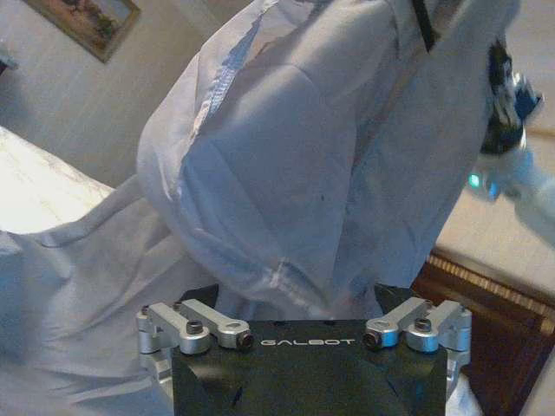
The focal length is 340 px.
<question>Camera-wise, point column 103, row 65 or point column 524, row 274, which is closer? Format: JSON</question>
<answer>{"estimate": "point column 524, row 274"}</answer>
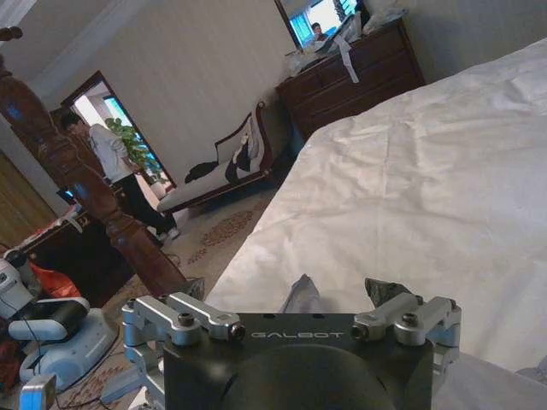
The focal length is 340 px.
<question>Camera-wise, point column 221, row 121 or point column 376, row 222, which is closer? Format: JSON</question>
<answer>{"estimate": "point column 376, row 222"}</answer>
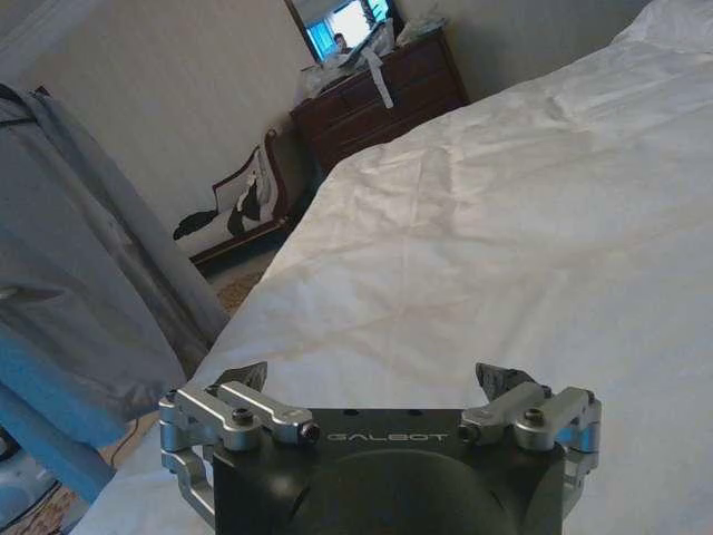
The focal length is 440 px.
<question>Camera-wise, point column 217, row 346 or point column 417, row 359, which is closer? Format: JSON</question>
<answer>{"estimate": "point column 417, row 359"}</answer>
